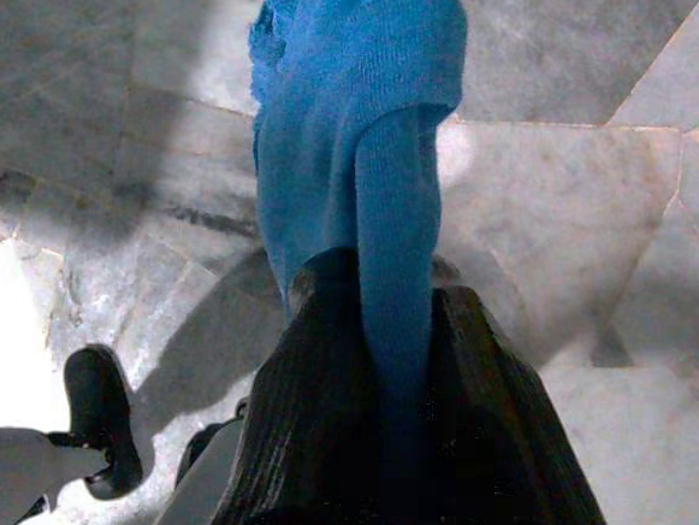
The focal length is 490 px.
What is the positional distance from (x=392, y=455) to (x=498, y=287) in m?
0.612

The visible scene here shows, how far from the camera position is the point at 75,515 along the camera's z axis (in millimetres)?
628

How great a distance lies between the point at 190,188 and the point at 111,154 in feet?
0.376

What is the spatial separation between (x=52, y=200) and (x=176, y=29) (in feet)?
0.910

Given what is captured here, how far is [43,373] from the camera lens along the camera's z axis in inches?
24.57

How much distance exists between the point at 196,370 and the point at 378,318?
60.5 cm

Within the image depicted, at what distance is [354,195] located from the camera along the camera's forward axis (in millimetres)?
79

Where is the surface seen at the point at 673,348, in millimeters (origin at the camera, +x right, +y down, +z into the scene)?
(435, 116, 658)

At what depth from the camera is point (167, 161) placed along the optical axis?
24.78 inches

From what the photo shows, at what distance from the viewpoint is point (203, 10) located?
63.2 centimetres

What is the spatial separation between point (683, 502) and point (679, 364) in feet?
0.619

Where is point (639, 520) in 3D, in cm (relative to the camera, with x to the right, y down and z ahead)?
(39.5, 35.2, 67.0)

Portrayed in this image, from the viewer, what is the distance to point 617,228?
0.652m

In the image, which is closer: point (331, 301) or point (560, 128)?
point (331, 301)

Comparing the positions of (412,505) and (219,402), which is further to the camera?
(219,402)

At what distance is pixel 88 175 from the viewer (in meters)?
0.628

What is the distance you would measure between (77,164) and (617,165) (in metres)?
0.715

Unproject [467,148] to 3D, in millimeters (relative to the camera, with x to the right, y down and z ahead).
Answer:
(156, -151, 647)

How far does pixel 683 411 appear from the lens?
2.170 ft

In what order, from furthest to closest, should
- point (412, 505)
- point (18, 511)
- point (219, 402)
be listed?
point (219, 402)
point (18, 511)
point (412, 505)

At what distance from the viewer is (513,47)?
2.065 feet

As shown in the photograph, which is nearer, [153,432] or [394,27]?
[394,27]

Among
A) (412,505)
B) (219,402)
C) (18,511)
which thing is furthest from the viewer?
(219,402)
